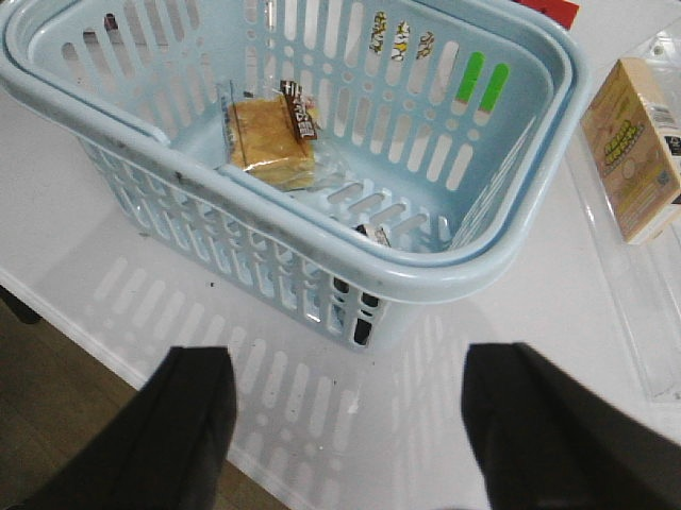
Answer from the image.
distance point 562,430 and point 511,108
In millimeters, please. 331 mm
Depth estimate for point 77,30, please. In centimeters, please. 33.1 cm
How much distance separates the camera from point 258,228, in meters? 0.250 m
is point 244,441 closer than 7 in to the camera no
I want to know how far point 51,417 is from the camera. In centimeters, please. 112.8 cm
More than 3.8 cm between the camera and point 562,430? yes
